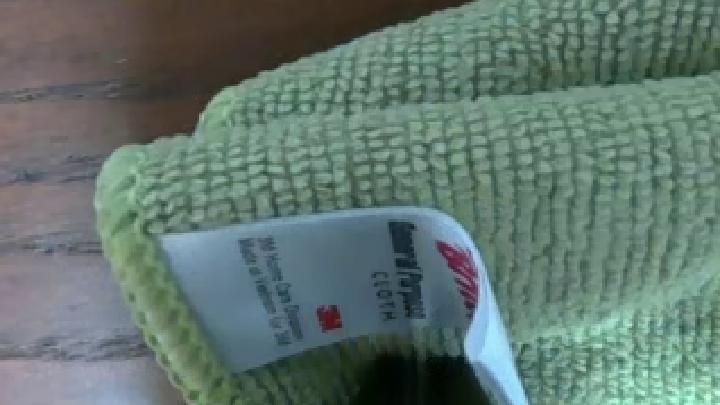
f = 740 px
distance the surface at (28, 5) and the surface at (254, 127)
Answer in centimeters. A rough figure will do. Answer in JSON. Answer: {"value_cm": 3}
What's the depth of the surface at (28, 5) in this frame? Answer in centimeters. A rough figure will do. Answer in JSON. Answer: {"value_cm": 9}
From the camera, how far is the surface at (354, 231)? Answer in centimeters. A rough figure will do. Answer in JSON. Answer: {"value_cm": 8}
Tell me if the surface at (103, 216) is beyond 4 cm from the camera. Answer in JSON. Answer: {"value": true}
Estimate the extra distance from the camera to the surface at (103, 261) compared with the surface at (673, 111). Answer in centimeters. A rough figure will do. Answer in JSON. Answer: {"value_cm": 2}
